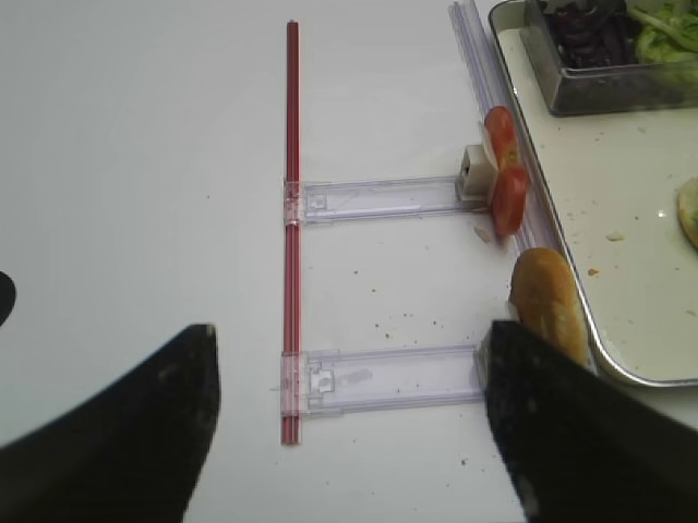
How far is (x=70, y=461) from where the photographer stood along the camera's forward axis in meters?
0.07

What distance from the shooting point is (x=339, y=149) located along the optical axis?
437 millimetres

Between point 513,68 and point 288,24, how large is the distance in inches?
8.65

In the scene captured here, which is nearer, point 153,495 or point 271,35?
point 153,495

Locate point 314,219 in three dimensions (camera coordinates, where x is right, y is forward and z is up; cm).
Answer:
(-2.7, 40.0, 1.2)

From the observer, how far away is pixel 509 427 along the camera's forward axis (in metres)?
0.11

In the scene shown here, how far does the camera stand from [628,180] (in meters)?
0.41

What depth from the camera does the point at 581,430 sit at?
0.08m

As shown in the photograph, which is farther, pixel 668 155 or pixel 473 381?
pixel 668 155

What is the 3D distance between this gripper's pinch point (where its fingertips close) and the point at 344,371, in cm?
22.2

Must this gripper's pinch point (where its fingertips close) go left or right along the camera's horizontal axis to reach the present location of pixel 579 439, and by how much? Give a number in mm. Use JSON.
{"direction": "right", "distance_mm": 32}

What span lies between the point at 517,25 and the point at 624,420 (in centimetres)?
49.6

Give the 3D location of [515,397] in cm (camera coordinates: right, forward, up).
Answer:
(3.2, 10.3, -3.1)

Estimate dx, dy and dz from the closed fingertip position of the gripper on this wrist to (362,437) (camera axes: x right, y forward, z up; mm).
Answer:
(6, 192, -90)

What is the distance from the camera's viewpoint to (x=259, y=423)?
32.0 centimetres

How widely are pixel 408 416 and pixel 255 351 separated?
0.10 meters

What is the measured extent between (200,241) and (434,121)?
21.5cm

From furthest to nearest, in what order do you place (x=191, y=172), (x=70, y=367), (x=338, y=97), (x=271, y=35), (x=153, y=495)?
(x=271, y=35) → (x=338, y=97) → (x=191, y=172) → (x=70, y=367) → (x=153, y=495)

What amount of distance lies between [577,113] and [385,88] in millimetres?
162

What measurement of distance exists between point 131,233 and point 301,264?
0.13 m

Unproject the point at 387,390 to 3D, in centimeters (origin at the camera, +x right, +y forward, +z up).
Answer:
(2.3, 32.7, -9.5)

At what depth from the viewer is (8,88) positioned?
49.0cm

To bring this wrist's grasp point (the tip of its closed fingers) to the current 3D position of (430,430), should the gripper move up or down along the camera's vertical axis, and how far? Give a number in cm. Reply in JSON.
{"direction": "down", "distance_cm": 8.6}

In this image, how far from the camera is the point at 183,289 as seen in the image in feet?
1.22

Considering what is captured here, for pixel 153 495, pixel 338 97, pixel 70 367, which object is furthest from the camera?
pixel 338 97

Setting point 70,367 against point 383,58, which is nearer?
point 70,367

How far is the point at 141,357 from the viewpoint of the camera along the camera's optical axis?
1.132 ft
